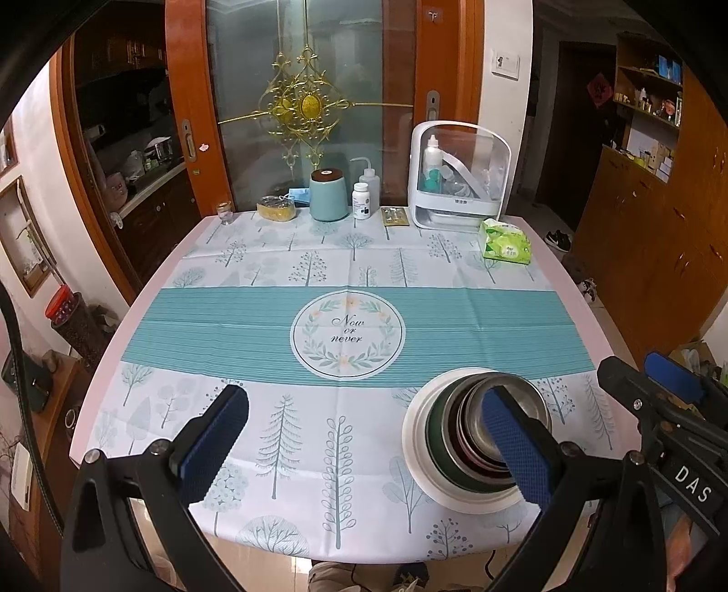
I want to know how far the white organiser box is from the camera.
Answer: 62.3 centimetres
Does the teal canister measure wider than 8 centimetres across?
Answer: yes
Along the viewing direction, how far away is the green tissue pack?
Answer: 61.5 centimetres
Checking: how far is the teal canister from my camera right now?
Answer: 71.5 centimetres
